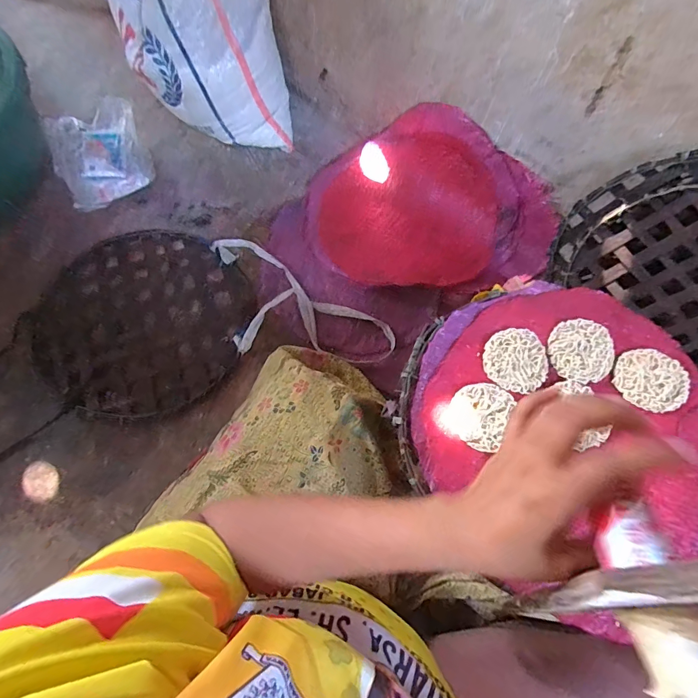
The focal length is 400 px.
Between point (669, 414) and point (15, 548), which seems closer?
point (669, 414)

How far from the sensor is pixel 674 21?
0.447m

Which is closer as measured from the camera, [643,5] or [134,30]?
[643,5]

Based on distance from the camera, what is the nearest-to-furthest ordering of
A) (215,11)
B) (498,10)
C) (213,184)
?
(498,10)
(215,11)
(213,184)

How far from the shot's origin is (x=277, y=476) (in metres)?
0.454

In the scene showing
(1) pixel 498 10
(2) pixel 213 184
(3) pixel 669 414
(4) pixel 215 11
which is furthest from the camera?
(2) pixel 213 184

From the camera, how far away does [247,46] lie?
2.380 feet

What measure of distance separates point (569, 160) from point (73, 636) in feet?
2.531

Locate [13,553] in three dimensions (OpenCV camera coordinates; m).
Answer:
(-0.464, 0.282, 0.553)

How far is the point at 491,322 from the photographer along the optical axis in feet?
1.605

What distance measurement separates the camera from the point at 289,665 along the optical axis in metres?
0.231

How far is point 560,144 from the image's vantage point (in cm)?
61.6

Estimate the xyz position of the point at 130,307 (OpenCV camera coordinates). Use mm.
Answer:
(-386, -73, 705)

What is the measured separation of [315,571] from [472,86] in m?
0.723

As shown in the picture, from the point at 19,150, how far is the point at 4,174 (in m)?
0.054

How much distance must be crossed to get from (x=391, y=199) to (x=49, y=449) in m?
0.733

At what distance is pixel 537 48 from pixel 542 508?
618mm

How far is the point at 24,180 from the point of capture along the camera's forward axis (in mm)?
759

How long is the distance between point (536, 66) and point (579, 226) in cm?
23.6

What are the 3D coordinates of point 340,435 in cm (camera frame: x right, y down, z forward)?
(-1.0, 10.6, 48.8)

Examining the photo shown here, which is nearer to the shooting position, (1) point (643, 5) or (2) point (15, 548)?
(1) point (643, 5)

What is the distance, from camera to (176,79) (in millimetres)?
707

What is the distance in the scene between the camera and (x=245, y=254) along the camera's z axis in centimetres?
75.0
